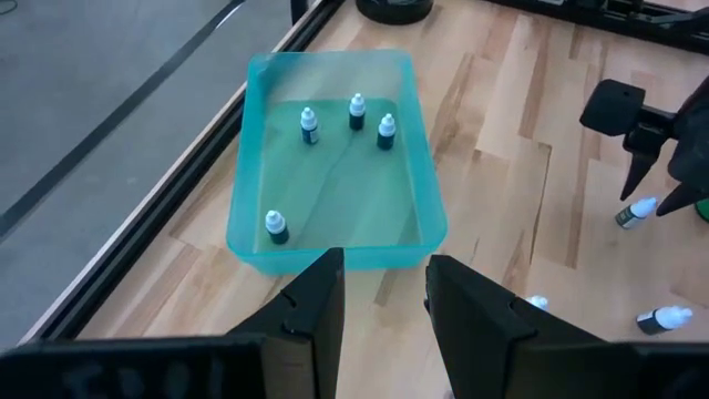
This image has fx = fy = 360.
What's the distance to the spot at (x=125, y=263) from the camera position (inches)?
About 13.5 in.
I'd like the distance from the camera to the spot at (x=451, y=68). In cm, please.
About 51.2 cm.
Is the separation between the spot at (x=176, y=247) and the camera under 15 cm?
No.
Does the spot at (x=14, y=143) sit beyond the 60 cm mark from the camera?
Yes.
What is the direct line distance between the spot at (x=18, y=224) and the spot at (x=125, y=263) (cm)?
About 139.9 cm.
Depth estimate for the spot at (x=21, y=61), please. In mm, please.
About 1747 mm.
